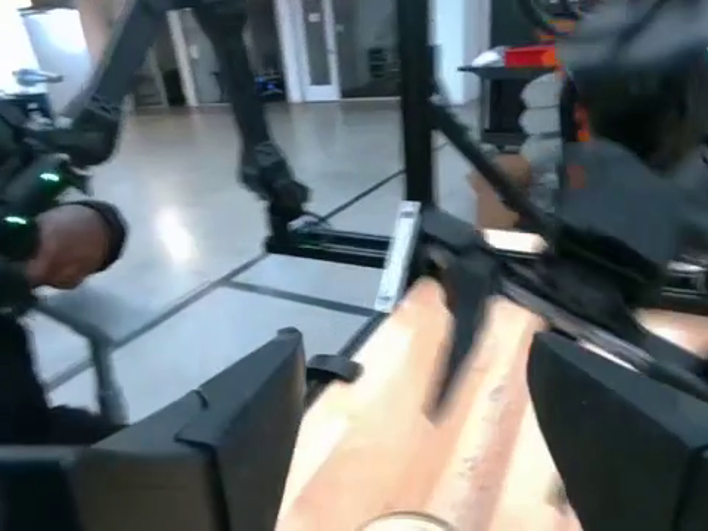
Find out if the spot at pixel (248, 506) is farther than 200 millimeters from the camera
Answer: no
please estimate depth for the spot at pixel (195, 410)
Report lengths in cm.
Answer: 6.8
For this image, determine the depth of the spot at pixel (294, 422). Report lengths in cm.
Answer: 9.3
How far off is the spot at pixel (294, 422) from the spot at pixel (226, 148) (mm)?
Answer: 5684
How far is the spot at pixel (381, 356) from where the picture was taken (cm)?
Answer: 50.4
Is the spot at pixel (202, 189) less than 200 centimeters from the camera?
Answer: no
